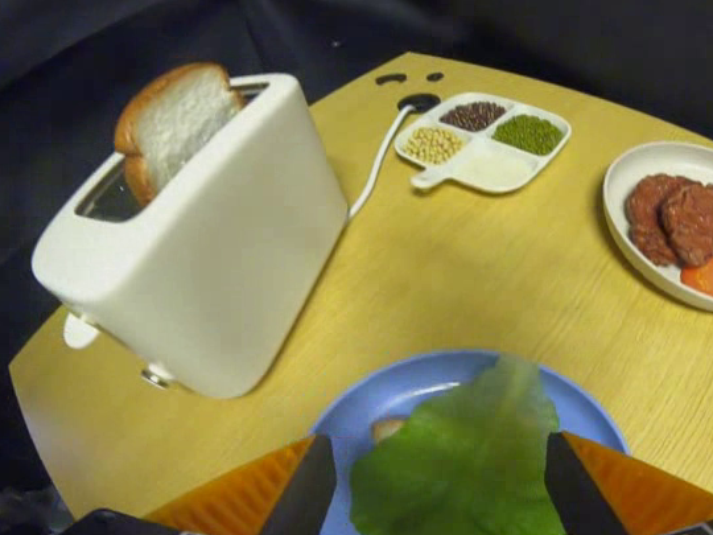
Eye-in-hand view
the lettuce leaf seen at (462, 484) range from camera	19.5 centimeters
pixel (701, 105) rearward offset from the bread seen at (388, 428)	12.5 centimeters
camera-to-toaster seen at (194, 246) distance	22.6 centimeters
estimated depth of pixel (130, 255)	19.5 centimeters
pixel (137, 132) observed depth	20.3 centimeters
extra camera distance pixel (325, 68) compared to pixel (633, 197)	52.4 centimeters
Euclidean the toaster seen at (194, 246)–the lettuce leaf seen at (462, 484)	20.2 centimeters
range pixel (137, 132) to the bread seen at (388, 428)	24.0 centimeters
